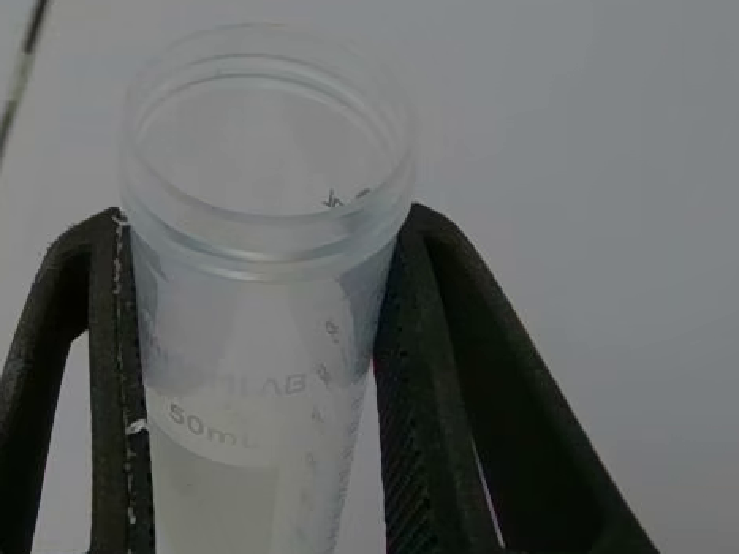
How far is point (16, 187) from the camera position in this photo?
340 mm

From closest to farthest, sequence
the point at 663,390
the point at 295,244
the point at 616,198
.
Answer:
the point at 295,244
the point at 616,198
the point at 663,390

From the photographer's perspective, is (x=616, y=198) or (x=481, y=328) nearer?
(x=481, y=328)

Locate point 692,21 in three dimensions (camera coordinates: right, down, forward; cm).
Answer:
(10.9, -8.9, 38.5)

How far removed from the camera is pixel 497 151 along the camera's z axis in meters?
0.385

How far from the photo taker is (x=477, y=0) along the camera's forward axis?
360mm

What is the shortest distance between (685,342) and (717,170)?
7.3cm

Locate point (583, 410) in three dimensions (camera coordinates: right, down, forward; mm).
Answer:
(84, 55, 446)

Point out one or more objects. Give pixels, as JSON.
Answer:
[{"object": "clear tube", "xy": [255, 334]}]

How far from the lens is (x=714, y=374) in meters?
0.456

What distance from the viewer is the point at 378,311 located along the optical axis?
15.6cm

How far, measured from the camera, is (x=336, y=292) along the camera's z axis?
0.145 metres

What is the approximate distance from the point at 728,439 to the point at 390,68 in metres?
0.232

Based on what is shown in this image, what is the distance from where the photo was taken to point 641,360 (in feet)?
1.454

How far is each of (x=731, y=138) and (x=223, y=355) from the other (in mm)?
308

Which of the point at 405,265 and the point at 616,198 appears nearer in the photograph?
the point at 405,265

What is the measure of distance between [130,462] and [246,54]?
0.067 metres

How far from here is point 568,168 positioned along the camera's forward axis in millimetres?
397
